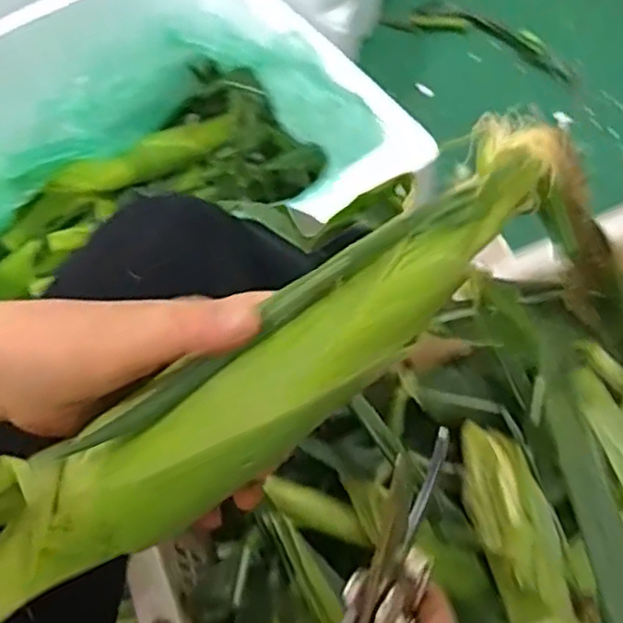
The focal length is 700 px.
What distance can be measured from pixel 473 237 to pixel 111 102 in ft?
2.366

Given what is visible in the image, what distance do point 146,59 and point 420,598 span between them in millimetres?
779

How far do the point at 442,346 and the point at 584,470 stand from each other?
37.2 centimetres

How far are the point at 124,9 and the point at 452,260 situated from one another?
2.347 ft

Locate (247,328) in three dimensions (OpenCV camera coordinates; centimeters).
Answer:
(-2.4, 0.6, 26.4)

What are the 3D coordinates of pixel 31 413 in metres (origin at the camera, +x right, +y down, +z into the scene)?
(-0.121, 0.044, 0.311)

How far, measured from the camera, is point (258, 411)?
272 millimetres

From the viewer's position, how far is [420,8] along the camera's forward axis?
4.001 feet

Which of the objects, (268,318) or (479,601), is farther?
(479,601)

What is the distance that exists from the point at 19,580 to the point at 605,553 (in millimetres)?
236

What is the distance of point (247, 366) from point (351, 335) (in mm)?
42

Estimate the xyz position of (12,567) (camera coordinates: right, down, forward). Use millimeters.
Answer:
(-126, 108, 307)

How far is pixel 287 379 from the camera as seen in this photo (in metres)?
0.270

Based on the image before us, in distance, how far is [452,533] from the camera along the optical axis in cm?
44.2

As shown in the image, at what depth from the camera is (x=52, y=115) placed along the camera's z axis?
83.3 cm

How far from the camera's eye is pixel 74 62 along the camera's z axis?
813 mm

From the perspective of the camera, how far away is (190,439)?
10.91 inches

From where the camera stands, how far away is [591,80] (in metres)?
1.131

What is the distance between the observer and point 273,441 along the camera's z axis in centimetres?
27.9
